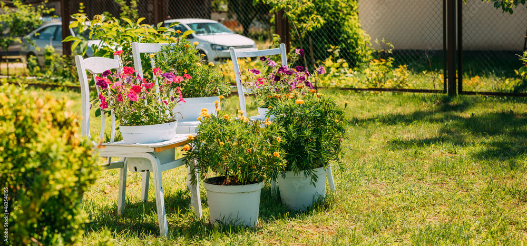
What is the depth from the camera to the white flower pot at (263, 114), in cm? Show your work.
Opposite edges: (257, 108), (275, 117)
Physical span across the view ≈ 14.3 cm
Span in pixels = √((275 - 257)² + (117 - 108)²) = 20 px
Focal length ≈ 430 px
Distance from the camera = focal length × physical span / span in pixels = 430 × 14.3 / 20 = 307.4 cm
